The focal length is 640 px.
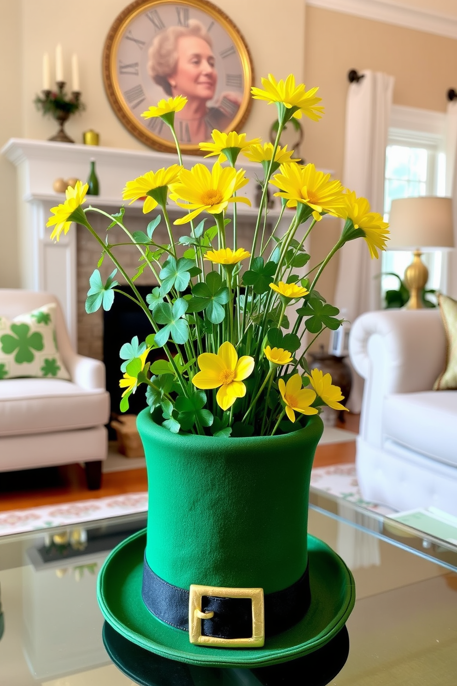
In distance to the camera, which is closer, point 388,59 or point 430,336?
point 430,336

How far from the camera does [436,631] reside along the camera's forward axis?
3.19 feet

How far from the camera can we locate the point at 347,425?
4.28 m

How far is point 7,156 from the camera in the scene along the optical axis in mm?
3818

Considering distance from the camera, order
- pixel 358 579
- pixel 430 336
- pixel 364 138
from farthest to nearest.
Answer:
pixel 364 138, pixel 430 336, pixel 358 579

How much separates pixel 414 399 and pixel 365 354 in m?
0.40

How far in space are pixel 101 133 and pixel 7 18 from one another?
825 millimetres

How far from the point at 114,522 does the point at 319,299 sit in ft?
2.77

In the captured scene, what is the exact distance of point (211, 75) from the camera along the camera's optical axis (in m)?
4.22

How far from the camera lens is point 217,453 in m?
0.71

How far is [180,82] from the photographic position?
4.16 meters

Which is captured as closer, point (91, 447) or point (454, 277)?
point (91, 447)

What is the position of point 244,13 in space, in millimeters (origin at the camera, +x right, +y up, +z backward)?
(110, 2218, -4328)

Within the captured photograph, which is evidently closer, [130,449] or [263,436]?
[263,436]

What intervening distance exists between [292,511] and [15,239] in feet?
11.7

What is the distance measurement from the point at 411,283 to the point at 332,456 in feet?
3.86

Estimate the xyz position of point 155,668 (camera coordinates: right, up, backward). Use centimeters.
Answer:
(-9, -42, -82)

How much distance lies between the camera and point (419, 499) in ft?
7.85

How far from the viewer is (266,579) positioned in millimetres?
768

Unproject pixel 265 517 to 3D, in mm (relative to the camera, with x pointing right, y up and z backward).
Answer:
(42, -202, -744)

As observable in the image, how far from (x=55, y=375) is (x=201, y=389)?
95.7 inches

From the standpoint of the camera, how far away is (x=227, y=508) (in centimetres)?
73

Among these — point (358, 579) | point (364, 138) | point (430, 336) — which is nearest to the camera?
point (358, 579)
